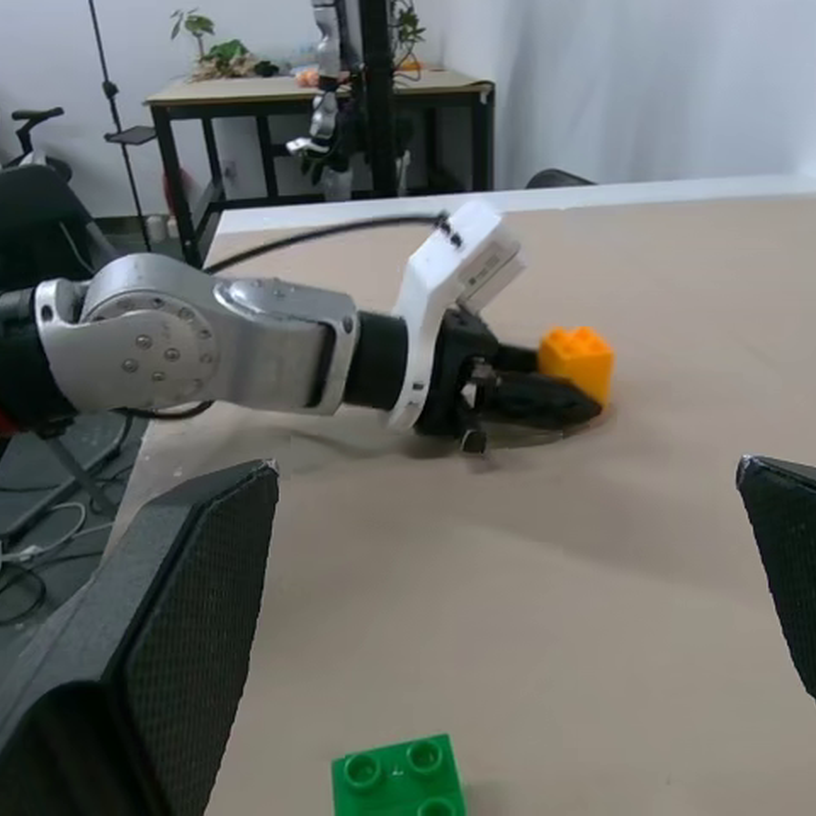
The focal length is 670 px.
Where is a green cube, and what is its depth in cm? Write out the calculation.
Position in the image: (398, 781)
Edge pixels: (332, 775), (459, 775)
Size in the image = 459 - 332 = 127 px
Actual size: about 3.2 cm
Depth = focal length * actual size / size in the image = 670 * 3.2 / 127 = 16.9 cm
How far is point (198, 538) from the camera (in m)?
0.071
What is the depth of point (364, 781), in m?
0.164
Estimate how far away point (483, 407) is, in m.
0.346
